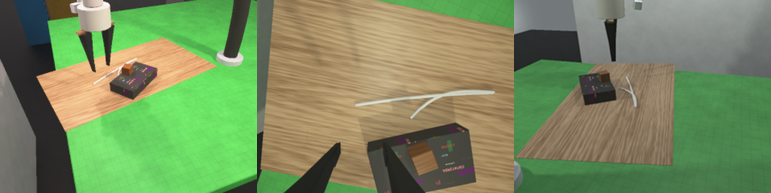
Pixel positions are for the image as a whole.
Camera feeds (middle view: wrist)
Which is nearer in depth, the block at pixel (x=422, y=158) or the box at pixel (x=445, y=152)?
the block
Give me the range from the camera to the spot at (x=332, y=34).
19.7 cm
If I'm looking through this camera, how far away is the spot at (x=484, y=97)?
23.7 cm
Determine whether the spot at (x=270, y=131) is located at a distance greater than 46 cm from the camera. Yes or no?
no
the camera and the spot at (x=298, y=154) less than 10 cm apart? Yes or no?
no
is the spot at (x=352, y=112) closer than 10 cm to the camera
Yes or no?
no
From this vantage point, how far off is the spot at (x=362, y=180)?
23.6 cm
